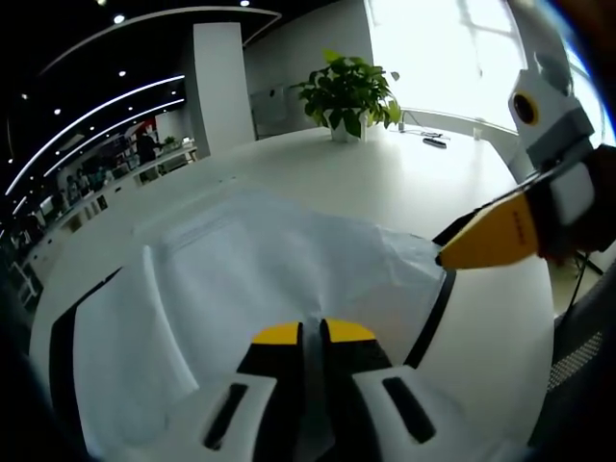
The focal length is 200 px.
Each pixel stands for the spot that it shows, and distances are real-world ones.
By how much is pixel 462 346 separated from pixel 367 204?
208 mm

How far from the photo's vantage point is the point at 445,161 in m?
0.441

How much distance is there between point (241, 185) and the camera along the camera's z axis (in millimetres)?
392

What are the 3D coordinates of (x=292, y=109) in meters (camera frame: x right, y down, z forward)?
(-0.277, -1.831, 2.653)

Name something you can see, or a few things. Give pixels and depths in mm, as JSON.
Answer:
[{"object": "broad white column", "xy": [218, 88], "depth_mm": 1975}]

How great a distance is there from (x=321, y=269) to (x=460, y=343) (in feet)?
0.405

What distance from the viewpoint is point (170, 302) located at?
136mm

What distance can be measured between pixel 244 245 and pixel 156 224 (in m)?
0.243

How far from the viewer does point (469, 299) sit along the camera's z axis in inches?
4.74

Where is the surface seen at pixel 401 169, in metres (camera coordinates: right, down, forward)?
(0.189, -0.127, 0.378)

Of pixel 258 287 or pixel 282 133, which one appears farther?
pixel 282 133

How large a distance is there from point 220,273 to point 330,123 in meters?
0.617

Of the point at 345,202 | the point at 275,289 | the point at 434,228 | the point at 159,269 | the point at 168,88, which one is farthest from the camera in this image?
the point at 168,88

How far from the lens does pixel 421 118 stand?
1.648 metres

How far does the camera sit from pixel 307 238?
0.197m

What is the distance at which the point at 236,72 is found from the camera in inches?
79.80

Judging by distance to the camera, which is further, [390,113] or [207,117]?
[207,117]

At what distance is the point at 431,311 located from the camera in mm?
121
